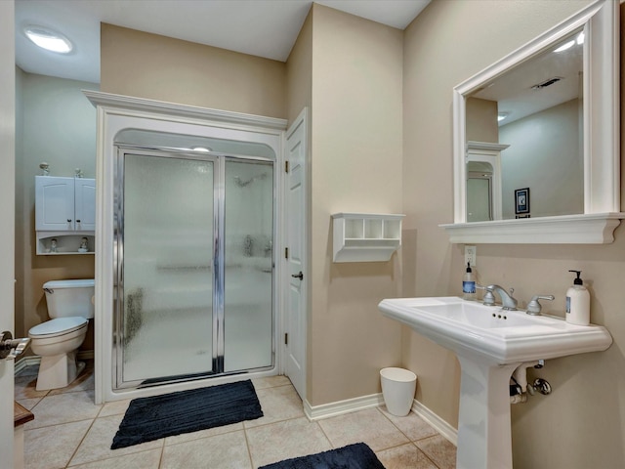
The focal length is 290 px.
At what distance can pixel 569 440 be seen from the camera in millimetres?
1198

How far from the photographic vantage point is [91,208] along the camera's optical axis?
2.77m

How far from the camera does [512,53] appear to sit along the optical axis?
140 cm

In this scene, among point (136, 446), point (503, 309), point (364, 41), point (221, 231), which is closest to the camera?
point (503, 309)

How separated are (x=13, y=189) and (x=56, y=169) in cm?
268

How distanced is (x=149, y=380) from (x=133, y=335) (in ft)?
1.27

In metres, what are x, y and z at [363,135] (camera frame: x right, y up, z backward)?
(0.37, 0.72, -2.11)

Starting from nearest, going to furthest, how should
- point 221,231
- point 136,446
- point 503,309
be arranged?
point 503,309 < point 136,446 < point 221,231

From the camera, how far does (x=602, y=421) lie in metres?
1.10

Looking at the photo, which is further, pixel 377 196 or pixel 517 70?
pixel 377 196

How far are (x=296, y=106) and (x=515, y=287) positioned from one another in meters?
1.95

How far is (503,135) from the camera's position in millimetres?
1478

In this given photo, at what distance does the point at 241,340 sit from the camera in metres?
2.57

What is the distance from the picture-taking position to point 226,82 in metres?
2.49

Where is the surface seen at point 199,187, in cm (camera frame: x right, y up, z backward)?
(-95, 40, -245)

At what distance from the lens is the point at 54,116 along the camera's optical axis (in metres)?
2.80

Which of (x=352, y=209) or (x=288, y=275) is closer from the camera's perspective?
(x=352, y=209)

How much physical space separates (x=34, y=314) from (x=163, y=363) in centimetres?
146

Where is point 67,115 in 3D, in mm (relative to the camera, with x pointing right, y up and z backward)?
(-2390, 1159, -2840)

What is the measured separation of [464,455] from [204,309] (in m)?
2.02

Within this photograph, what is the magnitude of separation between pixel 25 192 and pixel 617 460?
4298mm

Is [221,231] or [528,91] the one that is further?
[221,231]

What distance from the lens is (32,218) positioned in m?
2.73
